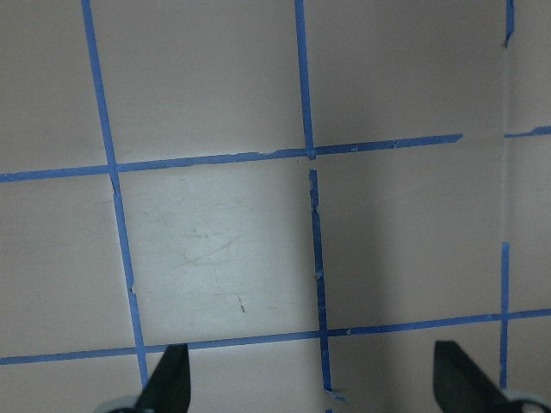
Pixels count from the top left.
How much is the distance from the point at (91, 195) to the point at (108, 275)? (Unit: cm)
10.4 cm
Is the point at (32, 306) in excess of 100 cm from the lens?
no
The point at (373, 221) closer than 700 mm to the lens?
yes
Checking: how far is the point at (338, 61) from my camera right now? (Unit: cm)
46.8 cm
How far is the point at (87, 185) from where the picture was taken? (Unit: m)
0.487 m
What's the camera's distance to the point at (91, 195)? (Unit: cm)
48.9 cm
